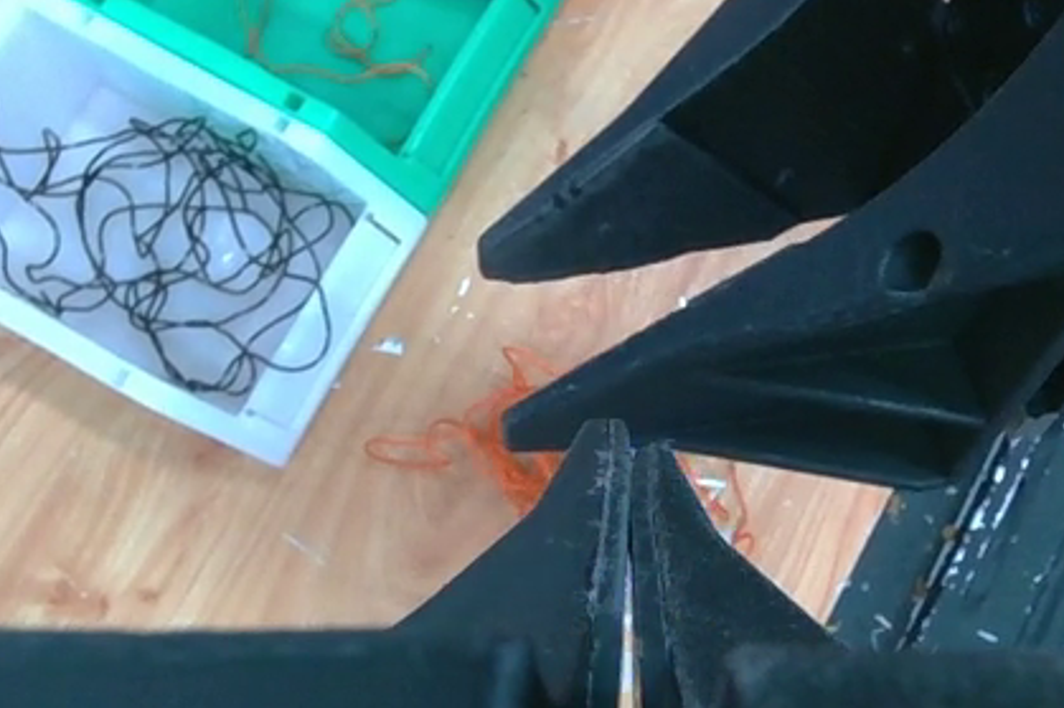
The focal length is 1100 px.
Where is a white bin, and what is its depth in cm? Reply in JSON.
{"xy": [79, 79], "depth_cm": 47.0}
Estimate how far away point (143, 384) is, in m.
0.399
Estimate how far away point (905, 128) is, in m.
0.193
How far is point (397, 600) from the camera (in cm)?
46.6
